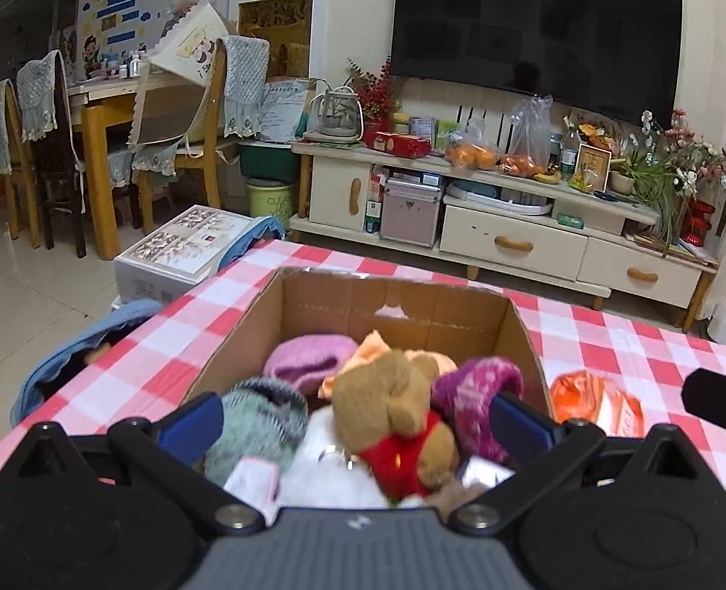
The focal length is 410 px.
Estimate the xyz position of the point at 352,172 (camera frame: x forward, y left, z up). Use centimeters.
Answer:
(150.9, 3.9, 46.4)

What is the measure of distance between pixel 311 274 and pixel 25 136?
1.699 m

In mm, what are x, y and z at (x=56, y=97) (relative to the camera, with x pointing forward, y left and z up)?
(1087, 1154, 750)

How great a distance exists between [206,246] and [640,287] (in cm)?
146.2

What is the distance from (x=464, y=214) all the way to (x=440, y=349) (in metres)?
1.127

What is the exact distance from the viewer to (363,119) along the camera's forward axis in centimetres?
153.3

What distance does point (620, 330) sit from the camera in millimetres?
499

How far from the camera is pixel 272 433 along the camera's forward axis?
0.245 meters

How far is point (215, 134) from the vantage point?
1.457m

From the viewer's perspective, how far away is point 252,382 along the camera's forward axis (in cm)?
27.4

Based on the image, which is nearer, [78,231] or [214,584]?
[214,584]

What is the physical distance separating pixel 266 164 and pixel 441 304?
1.496m

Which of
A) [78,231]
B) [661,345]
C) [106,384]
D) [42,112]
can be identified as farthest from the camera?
[78,231]

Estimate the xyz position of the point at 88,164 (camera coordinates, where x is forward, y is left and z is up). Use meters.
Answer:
(1.291, 1.079, 0.518)

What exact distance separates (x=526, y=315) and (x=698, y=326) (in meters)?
1.420

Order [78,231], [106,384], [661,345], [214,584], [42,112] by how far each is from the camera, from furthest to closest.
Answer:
[78,231] → [42,112] → [661,345] → [106,384] → [214,584]

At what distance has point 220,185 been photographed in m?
1.889

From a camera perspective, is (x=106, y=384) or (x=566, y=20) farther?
(x=566, y=20)

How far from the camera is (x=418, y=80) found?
5.017 feet

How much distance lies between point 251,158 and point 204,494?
1777mm

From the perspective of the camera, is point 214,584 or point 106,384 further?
point 106,384

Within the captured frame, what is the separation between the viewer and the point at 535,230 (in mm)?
1348

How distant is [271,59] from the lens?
1665 millimetres
